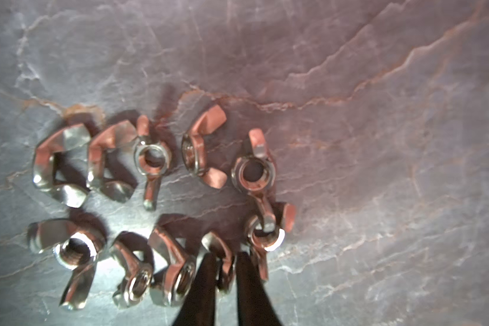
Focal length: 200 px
The shiny wing nut at pixel [214, 244] lies at roughly 95 mm from the camera.
Lining the jaws up with the shiny wing nut at pixel [214, 244] requires a translation of 5 mm to the left and 9 mm up.
